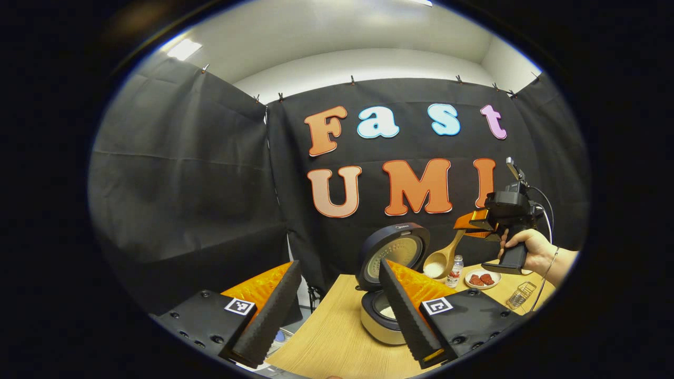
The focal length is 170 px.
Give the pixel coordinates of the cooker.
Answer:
(379,316)

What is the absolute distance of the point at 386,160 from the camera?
0.84 metres

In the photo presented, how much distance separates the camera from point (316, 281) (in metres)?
1.06

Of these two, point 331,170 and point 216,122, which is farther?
point 331,170

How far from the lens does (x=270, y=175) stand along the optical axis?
3.268 feet

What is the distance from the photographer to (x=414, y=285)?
9.4 centimetres

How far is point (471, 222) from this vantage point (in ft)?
0.86

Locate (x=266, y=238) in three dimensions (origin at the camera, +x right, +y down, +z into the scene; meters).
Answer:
(-0.390, 0.300, 0.838)

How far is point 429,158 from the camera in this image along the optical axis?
29.99 inches

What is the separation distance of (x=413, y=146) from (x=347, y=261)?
84.8cm

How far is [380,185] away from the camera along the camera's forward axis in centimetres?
85.0

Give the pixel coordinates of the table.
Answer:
[326,336]

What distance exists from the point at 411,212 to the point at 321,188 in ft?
1.69

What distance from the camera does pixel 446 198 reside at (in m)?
0.73

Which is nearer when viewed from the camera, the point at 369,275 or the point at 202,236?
the point at 369,275

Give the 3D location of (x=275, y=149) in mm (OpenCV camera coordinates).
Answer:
(-391, -299, 997)

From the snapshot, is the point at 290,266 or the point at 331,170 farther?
the point at 331,170

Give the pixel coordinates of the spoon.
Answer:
[442, 261]

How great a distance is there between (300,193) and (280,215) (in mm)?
211

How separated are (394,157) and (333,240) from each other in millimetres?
642
